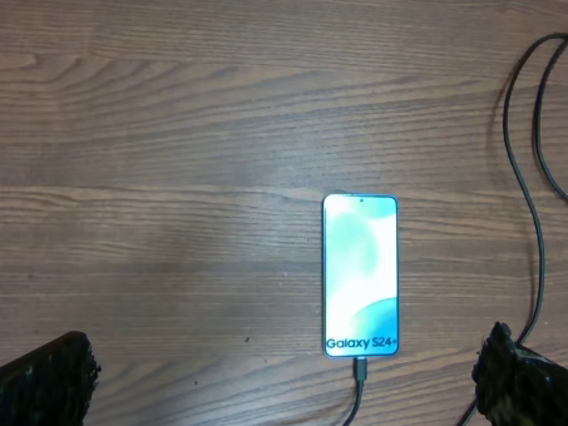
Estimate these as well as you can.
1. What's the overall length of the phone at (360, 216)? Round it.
Around 6 in.
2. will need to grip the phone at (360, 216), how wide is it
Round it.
Around 3 in.
